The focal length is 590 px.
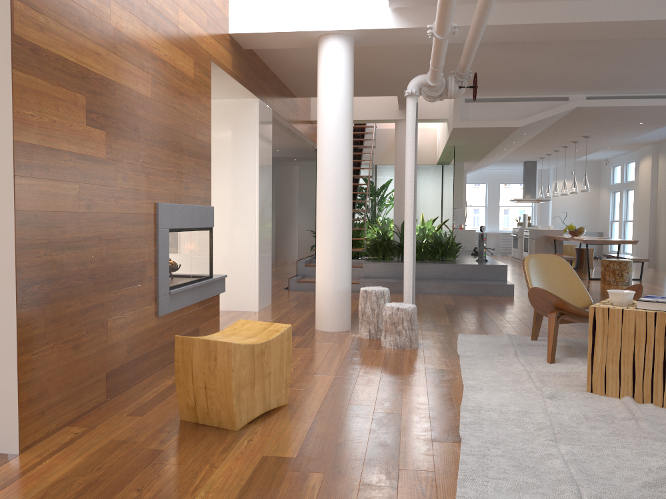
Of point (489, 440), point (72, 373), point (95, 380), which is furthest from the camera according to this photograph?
point (95, 380)

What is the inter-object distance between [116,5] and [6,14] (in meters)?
0.93

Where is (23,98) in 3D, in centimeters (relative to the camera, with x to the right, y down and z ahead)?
(-129, -63, 248)

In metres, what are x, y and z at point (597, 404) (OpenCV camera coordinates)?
(1.45, 0.85, 3.23)

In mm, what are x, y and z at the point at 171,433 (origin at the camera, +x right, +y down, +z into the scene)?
(-750, 856, 2747)

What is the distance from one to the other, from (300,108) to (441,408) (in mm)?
6211

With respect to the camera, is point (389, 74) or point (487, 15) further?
point (389, 74)

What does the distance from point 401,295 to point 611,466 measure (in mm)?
5473

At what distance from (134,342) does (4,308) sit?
110cm

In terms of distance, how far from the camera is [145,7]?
11.8ft

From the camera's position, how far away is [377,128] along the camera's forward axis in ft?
44.4

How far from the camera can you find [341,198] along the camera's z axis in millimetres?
5234

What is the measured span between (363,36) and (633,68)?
334 centimetres

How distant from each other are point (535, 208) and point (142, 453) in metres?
16.6

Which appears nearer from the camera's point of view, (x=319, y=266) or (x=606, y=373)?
(x=606, y=373)

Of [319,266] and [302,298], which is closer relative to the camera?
[319,266]

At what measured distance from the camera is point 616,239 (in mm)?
10306

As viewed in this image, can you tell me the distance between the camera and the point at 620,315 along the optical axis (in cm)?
330

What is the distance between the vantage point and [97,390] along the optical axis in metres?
3.10

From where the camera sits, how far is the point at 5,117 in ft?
7.94

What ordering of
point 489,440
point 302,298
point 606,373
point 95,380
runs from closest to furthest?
1. point 489,440
2. point 95,380
3. point 606,373
4. point 302,298

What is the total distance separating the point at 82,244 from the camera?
294 centimetres

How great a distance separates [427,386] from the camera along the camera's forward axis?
140 inches
